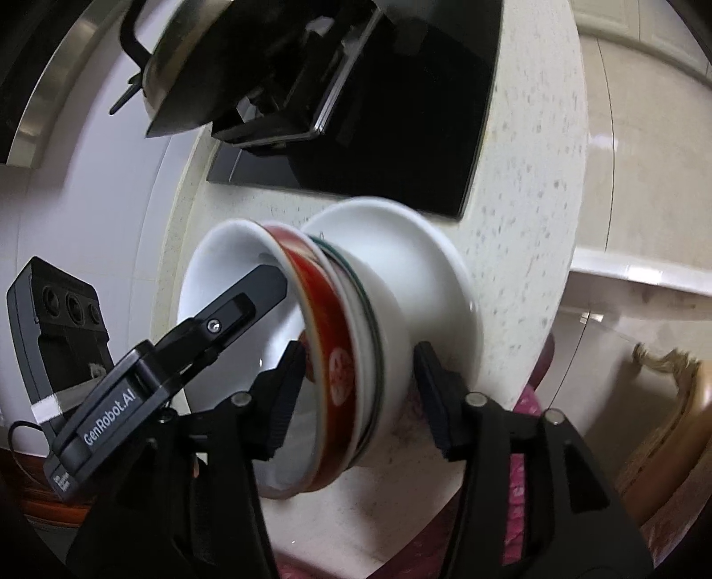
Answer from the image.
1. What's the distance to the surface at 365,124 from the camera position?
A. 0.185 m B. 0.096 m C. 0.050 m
A. 0.185 m
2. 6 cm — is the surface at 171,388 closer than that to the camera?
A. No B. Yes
A. No
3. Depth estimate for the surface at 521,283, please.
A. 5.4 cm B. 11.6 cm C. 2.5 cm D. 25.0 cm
B. 11.6 cm
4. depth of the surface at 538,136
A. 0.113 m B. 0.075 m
A. 0.113 m
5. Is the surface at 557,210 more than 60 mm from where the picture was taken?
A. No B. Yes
B. Yes
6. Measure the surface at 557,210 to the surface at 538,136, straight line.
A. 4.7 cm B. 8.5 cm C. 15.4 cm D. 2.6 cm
A. 4.7 cm
